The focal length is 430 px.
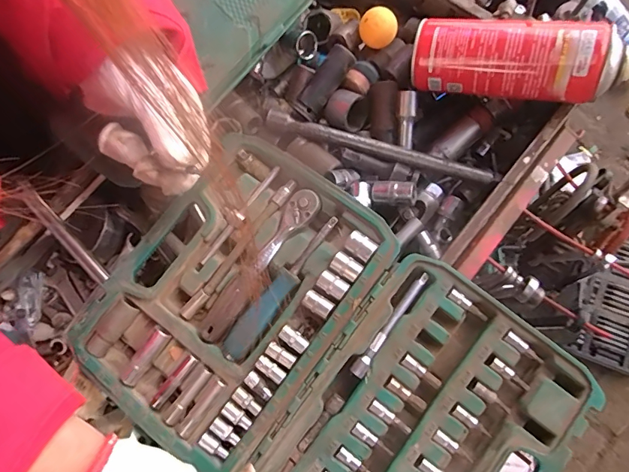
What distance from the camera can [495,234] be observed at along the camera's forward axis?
39.8cm

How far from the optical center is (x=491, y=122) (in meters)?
0.452

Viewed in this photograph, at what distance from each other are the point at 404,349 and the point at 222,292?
6.19 inches

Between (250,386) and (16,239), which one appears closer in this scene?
(250,386)

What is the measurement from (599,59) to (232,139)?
317 millimetres

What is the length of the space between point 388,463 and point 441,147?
0.961 feet

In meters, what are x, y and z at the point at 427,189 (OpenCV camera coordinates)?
(0.113, -0.046, 0.435)

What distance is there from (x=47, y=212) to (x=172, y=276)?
5.79 inches

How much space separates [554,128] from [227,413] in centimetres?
38.0

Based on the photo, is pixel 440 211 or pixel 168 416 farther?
pixel 440 211

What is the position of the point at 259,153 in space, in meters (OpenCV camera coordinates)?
(-0.051, -0.076, 0.401)

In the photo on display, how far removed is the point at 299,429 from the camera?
1.112ft

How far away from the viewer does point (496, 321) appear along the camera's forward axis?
35.5cm

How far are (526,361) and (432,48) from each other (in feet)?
0.943

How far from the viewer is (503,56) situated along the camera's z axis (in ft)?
1.238

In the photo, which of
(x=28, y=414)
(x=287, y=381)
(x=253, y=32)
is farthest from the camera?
(x=253, y=32)

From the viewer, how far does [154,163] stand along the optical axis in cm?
34.4

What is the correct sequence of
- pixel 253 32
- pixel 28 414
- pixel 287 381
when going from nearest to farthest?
pixel 28 414 → pixel 287 381 → pixel 253 32

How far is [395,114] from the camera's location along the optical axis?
463mm

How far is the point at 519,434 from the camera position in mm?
340

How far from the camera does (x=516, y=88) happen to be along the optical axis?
1.261ft

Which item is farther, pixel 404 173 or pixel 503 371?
pixel 404 173

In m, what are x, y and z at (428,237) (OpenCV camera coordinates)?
(0.111, 0.002, 0.421)
